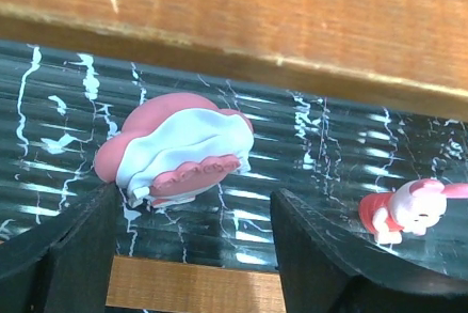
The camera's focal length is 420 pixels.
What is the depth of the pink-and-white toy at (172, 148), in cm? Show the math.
True span: about 5.3 cm
Edge pixels: (109, 182), (240, 113)
Span in the image = sqrt((240 - 109)^2 + (182 - 113)^2) = 148 px
Distance = focal length * true span / span in the image = 420 * 5.3 / 148 = 15.0 cm
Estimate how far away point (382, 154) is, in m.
0.234
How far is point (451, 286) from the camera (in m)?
0.066
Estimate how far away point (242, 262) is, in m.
0.202
